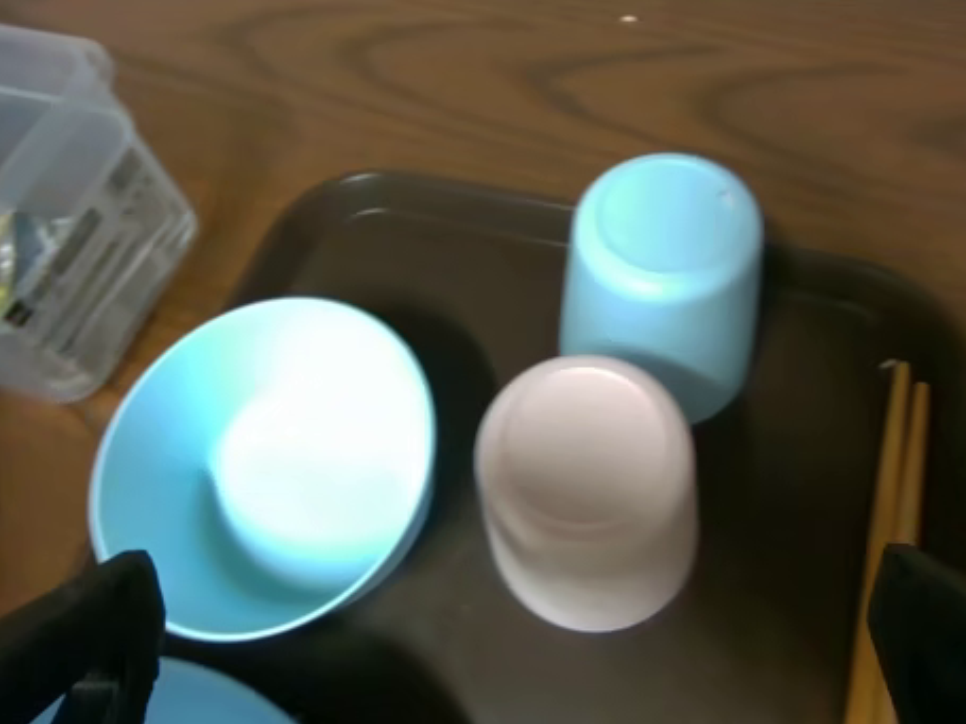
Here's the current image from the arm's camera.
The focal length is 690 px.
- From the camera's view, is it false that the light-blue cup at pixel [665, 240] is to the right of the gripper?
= no
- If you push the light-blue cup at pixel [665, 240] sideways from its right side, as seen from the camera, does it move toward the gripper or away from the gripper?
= toward the gripper
